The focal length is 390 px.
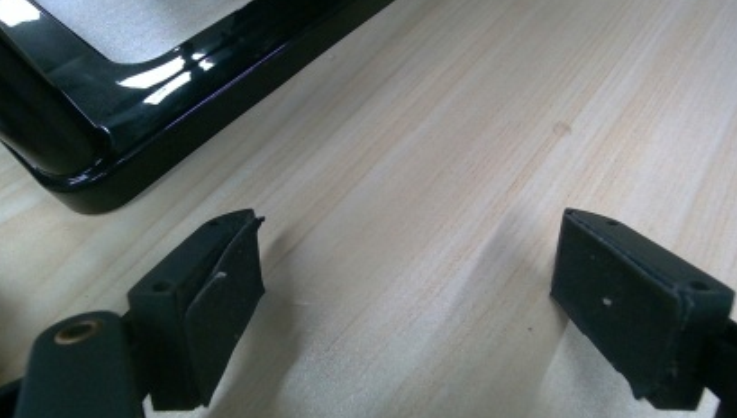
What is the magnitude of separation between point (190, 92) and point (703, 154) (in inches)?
6.45

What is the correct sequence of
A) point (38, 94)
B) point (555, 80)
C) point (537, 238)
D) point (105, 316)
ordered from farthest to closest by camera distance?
point (555, 80), point (537, 238), point (38, 94), point (105, 316)

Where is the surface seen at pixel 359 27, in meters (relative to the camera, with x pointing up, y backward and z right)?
(0.071, -0.153, -0.004)

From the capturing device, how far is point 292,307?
10.0 cm

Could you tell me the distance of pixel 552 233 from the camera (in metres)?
0.111

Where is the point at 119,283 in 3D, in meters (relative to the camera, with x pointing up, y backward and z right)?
(-0.020, -0.103, -0.066)

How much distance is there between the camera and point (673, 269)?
61 mm

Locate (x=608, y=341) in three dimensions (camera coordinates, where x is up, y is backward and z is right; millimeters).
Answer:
(-25, -72, 45)

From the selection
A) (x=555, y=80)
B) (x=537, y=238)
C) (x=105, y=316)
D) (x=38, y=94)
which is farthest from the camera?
(x=555, y=80)

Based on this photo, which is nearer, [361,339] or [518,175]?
[361,339]

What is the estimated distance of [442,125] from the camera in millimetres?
130

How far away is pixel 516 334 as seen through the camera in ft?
0.320

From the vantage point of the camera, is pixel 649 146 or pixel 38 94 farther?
pixel 649 146

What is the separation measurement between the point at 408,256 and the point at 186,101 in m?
0.080

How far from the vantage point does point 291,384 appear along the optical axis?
9.2 centimetres

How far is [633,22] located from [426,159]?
113mm

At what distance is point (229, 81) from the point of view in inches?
4.82

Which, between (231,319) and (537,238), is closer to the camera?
(231,319)

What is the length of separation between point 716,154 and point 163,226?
173mm

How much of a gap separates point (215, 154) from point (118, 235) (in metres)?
0.036

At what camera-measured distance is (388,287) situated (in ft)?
0.338

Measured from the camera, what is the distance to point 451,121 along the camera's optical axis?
13.1 centimetres
